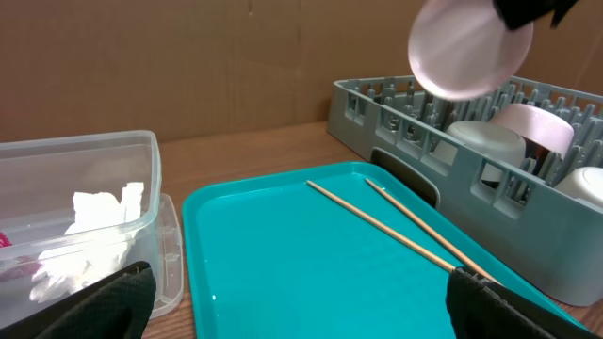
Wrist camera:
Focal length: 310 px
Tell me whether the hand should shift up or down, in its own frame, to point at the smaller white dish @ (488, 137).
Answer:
down
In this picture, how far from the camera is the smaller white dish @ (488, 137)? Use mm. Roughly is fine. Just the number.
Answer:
411
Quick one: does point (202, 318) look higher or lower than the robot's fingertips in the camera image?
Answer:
lower
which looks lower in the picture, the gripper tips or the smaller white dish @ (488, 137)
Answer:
the gripper tips
